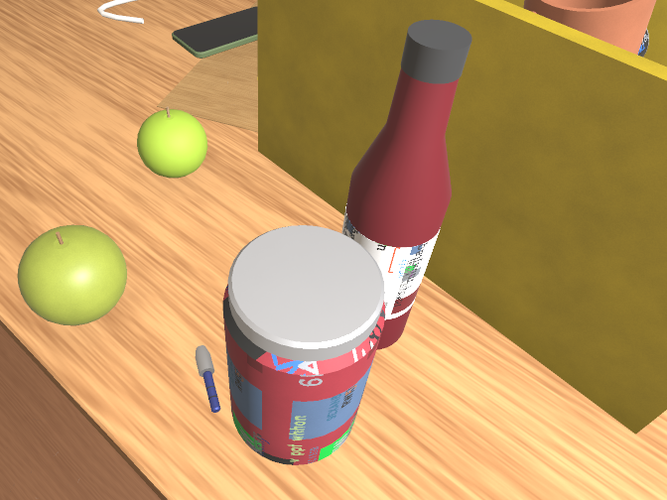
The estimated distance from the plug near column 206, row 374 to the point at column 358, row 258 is 158 millimeters.
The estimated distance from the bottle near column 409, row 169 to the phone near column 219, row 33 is 506 millimeters.
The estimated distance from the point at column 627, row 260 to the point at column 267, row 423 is 226 millimeters.
